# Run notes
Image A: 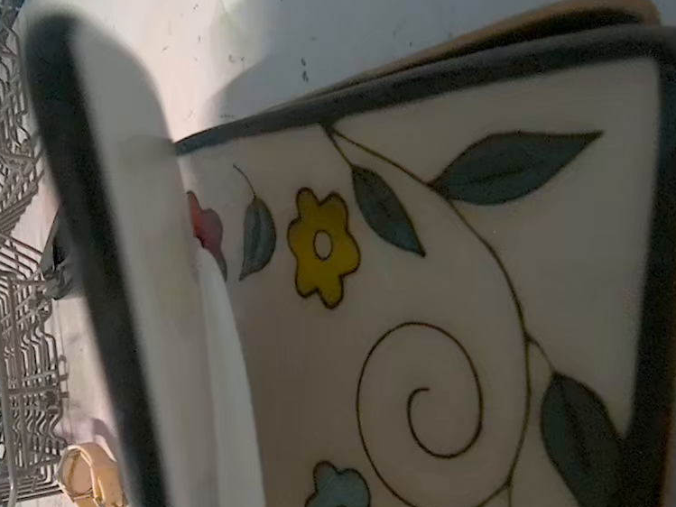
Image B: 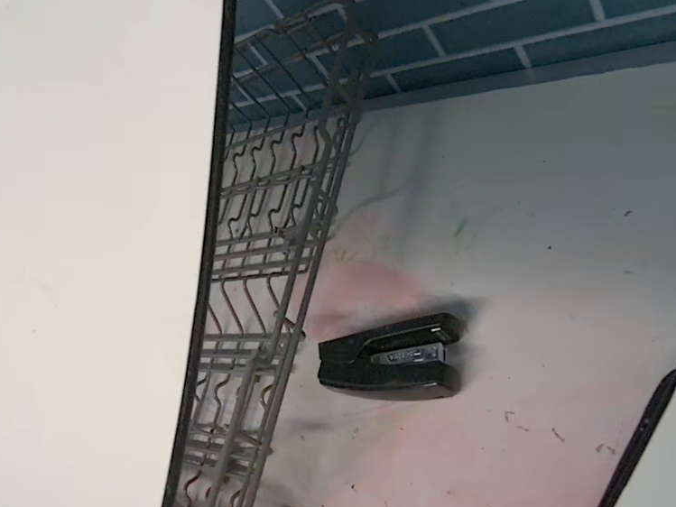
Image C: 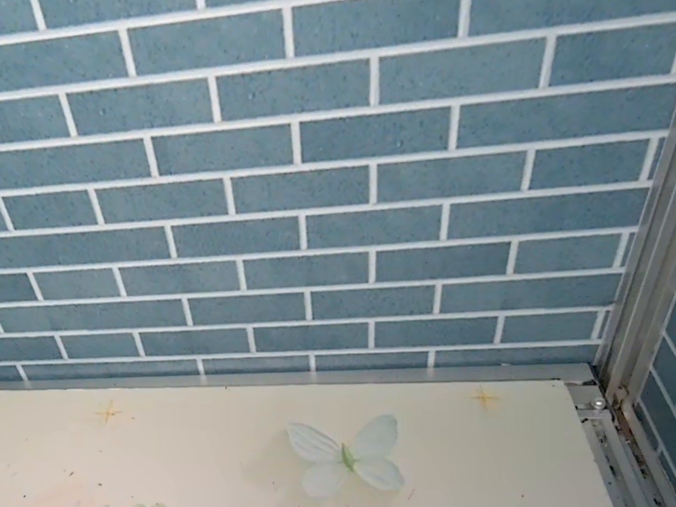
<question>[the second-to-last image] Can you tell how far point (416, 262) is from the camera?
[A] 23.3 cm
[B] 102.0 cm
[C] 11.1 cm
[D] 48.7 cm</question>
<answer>[D] 48.7 cm</answer>
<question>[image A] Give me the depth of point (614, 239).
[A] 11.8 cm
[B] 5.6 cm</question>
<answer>[A] 11.8 cm</answer>
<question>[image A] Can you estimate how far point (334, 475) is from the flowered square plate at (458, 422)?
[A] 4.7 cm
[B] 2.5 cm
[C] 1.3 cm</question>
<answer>[A] 4.7 cm</answer>
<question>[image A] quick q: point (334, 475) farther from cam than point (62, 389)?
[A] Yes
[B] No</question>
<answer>[B] No</answer>
